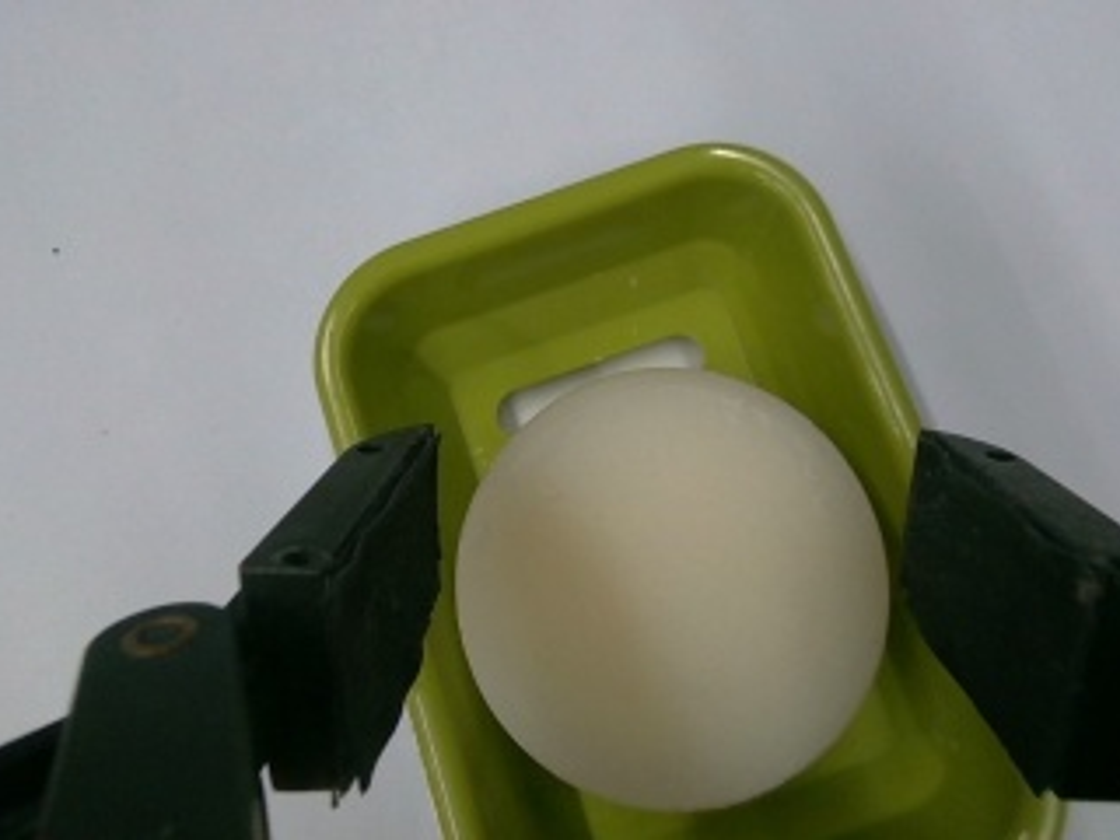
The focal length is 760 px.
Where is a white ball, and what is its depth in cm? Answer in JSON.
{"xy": [670, 610], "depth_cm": 10.4}
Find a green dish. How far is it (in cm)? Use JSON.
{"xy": [383, 330], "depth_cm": 13.4}
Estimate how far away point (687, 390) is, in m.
0.112
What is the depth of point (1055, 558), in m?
0.069
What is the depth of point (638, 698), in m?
0.105
